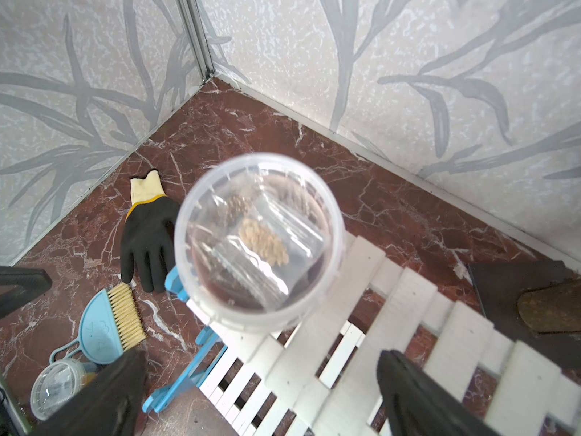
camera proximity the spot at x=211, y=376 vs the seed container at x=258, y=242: The seed container at x=258, y=242.
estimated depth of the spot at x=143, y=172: 51.1 cm.
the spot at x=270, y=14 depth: 45.8 cm.
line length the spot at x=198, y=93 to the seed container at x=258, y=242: 63.3 cm.
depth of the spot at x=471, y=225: 47.6 cm.
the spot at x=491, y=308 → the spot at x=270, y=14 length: 59.8 cm.
